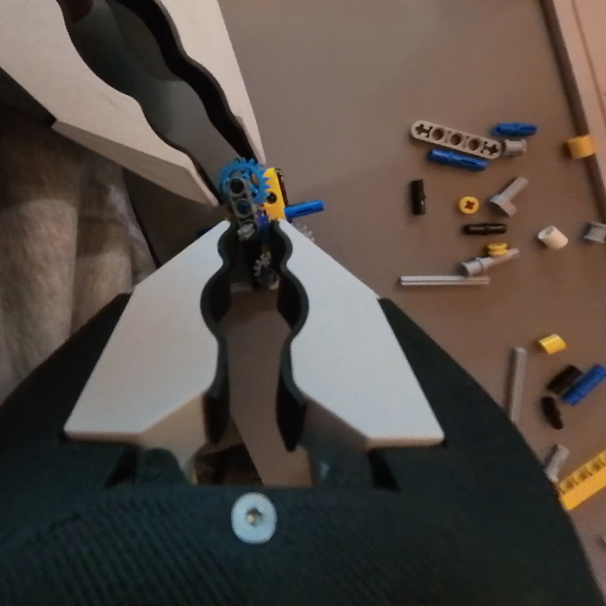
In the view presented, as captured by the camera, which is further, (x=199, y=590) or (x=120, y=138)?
(x=120, y=138)

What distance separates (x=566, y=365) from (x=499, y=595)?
0.19 meters

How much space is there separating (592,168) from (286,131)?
5.23 inches

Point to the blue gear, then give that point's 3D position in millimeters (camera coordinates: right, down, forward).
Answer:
(229, 179), at (-29, -47, 136)

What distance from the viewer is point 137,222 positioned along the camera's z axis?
0.600ft

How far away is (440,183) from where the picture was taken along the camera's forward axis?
0.583 feet

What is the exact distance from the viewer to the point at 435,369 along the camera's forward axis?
0.08 meters

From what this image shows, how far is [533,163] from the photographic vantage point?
0.17 m

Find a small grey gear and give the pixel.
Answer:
(264, 266)

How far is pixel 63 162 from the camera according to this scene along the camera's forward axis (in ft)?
0.41

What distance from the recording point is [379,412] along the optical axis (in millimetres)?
73

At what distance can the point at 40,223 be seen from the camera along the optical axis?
120mm

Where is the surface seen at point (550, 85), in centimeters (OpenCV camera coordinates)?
(10.2, -9.3, 16.3)

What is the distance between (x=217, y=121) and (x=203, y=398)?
106 mm

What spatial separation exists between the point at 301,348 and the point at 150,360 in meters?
0.03

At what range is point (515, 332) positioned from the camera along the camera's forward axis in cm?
20.2

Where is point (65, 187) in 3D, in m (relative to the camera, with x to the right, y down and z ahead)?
(-0.089, -0.043, 0.126)
